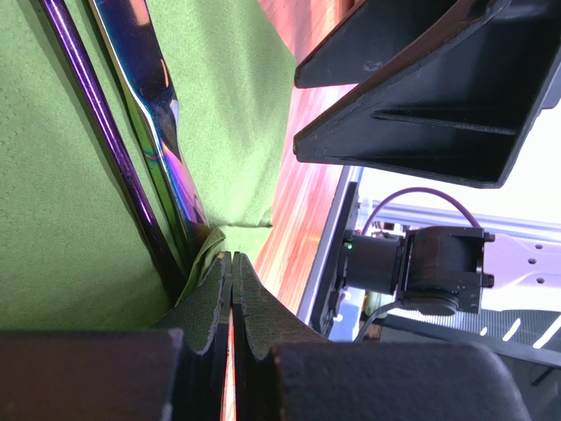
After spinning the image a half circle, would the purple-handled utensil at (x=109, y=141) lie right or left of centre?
right
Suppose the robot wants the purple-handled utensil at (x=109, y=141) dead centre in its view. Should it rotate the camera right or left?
left
